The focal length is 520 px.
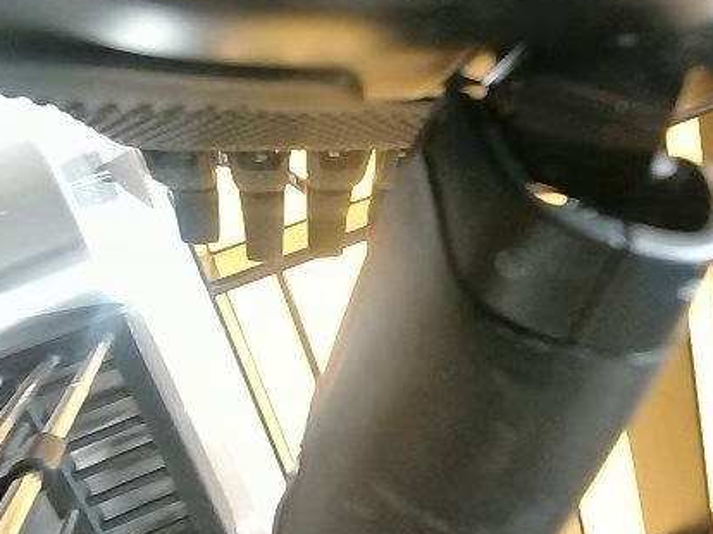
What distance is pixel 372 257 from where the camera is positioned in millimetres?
67

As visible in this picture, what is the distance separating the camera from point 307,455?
0.08m

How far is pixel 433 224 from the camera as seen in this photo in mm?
58

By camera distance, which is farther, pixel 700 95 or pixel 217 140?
pixel 217 140

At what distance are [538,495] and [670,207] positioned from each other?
0.04 meters

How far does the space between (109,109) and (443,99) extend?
0.135 ft

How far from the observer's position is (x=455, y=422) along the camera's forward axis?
0.06 metres

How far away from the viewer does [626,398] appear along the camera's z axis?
0.06 m

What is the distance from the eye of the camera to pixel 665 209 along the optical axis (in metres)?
0.06

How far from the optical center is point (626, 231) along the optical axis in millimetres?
52

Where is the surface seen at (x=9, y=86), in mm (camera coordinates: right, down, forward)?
(-40, -21, 59)

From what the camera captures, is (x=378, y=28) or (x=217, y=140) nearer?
(x=378, y=28)

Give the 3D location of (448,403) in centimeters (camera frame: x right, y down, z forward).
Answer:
(1.1, 1.7, 6.3)

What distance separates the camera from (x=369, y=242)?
0.07 metres

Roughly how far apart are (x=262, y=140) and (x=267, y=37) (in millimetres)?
29

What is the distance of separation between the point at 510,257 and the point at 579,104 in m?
0.02

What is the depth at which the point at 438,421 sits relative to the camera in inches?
2.53

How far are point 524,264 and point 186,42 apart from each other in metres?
0.04

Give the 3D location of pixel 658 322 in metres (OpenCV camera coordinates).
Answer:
(0.031, 0.006, 0.055)

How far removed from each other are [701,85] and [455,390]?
40 mm
